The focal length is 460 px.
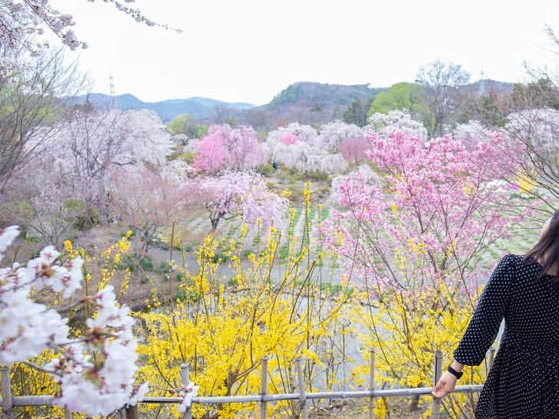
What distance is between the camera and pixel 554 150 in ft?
14.2

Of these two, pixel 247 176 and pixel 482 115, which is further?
pixel 247 176

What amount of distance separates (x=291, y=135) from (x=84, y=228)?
16.2 metres

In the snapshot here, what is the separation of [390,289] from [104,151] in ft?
32.3

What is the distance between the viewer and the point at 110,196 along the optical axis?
11927mm

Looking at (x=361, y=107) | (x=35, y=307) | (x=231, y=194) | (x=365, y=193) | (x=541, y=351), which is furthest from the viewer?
(x=361, y=107)

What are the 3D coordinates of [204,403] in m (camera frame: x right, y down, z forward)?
(-0.35, 0.92, 2.22)

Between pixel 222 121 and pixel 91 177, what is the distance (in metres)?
25.2

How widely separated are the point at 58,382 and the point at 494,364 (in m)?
1.38

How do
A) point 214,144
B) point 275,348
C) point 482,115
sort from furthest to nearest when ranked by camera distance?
point 214,144
point 482,115
point 275,348

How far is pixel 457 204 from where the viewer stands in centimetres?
526

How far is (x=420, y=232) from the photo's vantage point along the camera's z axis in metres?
5.16

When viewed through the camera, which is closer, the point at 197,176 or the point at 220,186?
the point at 220,186

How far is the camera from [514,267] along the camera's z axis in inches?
56.7

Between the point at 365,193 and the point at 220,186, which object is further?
the point at 220,186

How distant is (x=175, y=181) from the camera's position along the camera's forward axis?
13.2 meters

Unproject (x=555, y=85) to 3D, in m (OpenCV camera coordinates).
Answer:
(2.58, -1.16, 4.08)

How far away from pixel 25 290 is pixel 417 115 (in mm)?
29457

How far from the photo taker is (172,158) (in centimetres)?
2442

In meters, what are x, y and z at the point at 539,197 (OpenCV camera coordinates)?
(2.47, -0.12, 4.16)

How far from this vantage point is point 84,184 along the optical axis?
457 inches

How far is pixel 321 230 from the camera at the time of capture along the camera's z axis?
635cm

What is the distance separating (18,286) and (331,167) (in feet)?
70.5
